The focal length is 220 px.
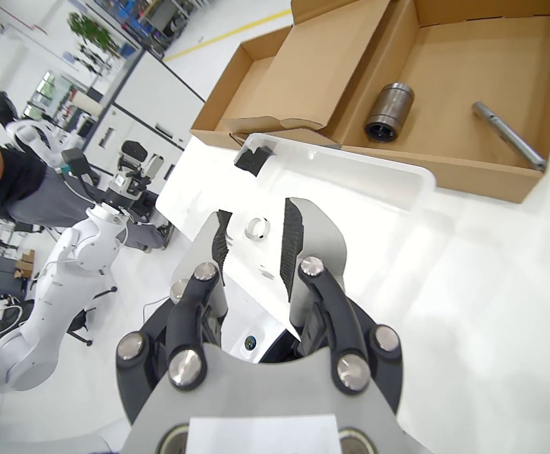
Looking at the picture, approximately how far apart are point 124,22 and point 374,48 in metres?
6.51

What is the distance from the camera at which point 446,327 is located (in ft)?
0.79

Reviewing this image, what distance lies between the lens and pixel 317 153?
311mm

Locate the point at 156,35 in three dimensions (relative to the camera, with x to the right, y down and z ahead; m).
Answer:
(-2.507, -4.020, 4.187)

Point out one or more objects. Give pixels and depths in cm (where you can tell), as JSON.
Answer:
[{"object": "black clip", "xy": [253, 160], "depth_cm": 40.2}, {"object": "thin metal rod", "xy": [508, 135], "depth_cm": 22.0}, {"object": "white ring", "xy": [256, 228]}, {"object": "clear plastic tray", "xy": [404, 185]}, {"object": "dark metal cylinder", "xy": [389, 111], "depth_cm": 30.5}]

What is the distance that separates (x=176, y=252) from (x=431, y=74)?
6.317 ft

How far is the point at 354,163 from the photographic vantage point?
0.28m

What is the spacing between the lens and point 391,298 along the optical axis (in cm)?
28.1

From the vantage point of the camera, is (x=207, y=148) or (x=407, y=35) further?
(x=207, y=148)

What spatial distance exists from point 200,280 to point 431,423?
1.000 ft

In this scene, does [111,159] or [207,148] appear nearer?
[207,148]

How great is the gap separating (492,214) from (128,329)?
235.1 cm

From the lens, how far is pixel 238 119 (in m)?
0.38

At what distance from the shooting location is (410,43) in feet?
1.16

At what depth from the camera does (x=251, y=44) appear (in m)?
0.60

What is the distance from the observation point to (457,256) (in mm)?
251

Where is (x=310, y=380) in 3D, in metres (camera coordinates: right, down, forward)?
(0.009, 0.039, 0.057)

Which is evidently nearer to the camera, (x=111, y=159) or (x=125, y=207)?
(x=125, y=207)
